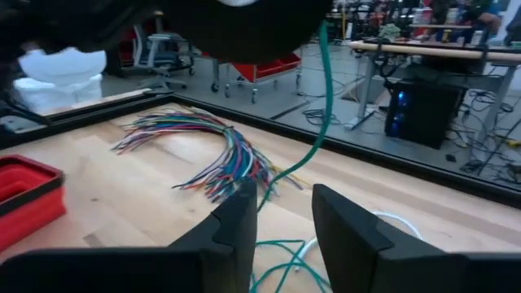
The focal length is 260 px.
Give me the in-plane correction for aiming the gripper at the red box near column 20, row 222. 10.3 inches left, 4.4 inches down
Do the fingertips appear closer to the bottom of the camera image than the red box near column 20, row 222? no
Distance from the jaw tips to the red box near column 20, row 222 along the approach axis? 5.1 inches
